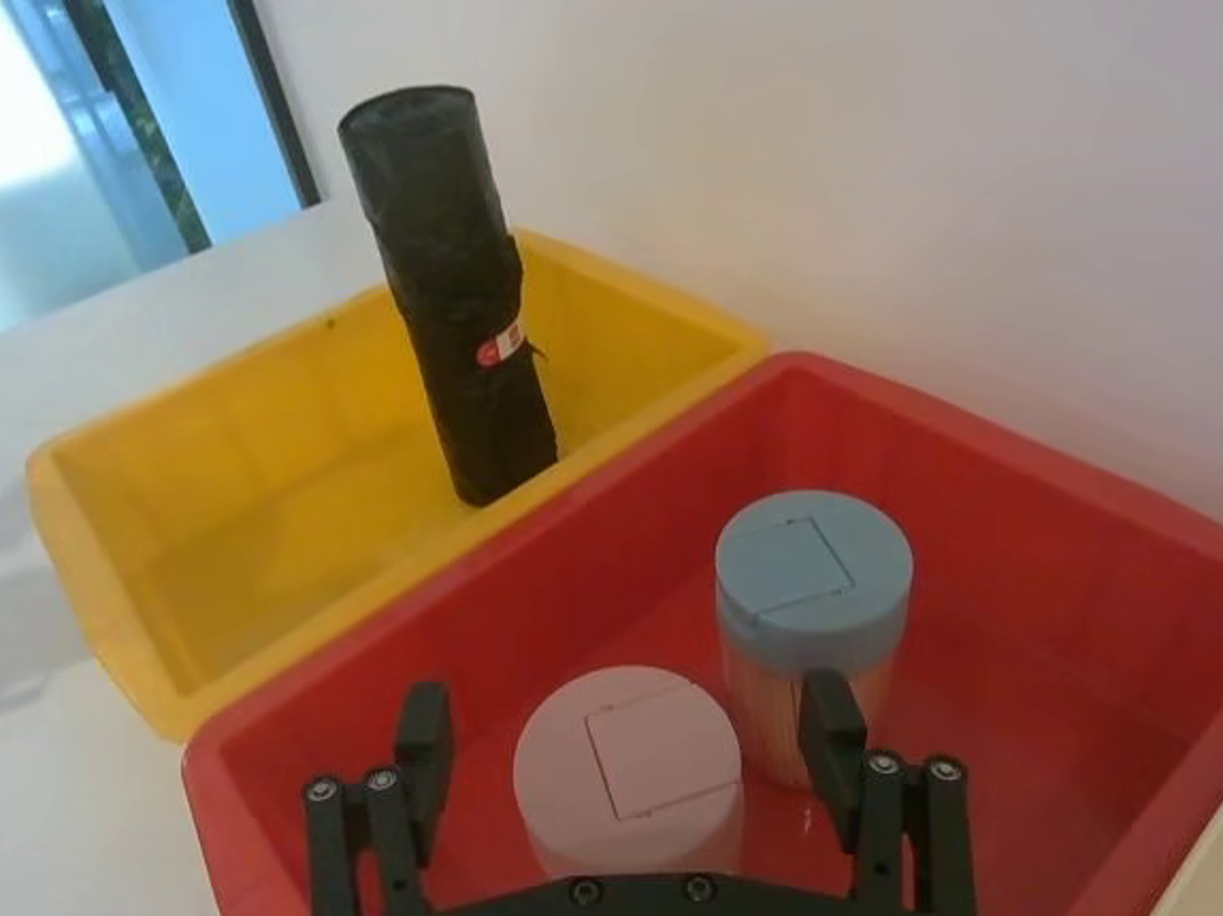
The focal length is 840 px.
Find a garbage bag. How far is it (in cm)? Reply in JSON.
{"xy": [454, 297], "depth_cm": 29.6}
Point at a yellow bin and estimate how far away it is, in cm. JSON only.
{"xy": [226, 491], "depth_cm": 38.1}
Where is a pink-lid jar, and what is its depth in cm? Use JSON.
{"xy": [623, 774], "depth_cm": 17.9}
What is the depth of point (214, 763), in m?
0.210
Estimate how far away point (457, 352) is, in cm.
31.5
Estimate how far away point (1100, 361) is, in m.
0.284
